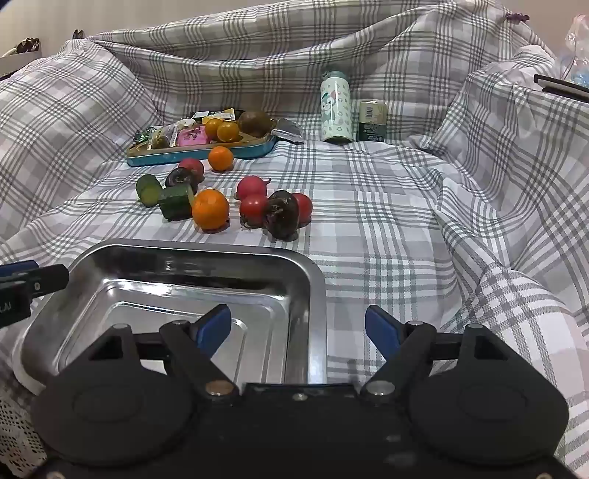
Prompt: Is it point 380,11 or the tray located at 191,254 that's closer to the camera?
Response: The tray located at 191,254 is closer.

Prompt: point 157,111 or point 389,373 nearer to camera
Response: Point 389,373, I think.

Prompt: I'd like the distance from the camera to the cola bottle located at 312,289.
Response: No cola bottle in view, so I can't say.

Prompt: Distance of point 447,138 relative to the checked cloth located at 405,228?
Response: Straight line: 297 millimetres.

